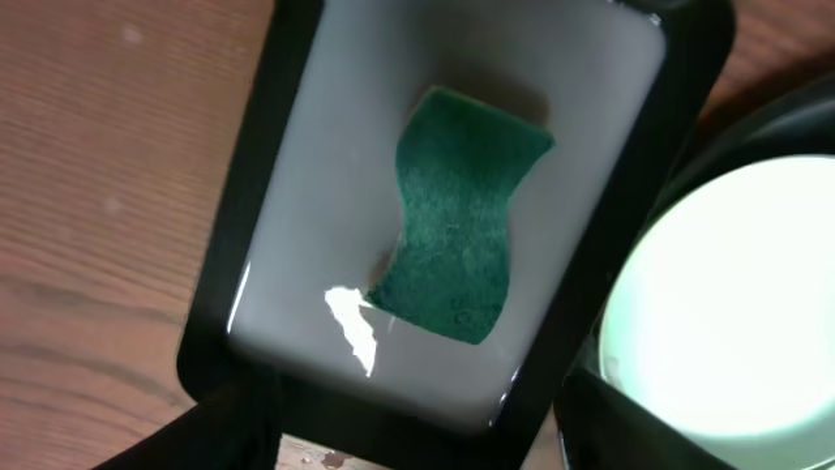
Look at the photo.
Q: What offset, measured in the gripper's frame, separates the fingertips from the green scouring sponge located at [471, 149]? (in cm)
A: Right 2cm, up 2cm, forward 12cm.
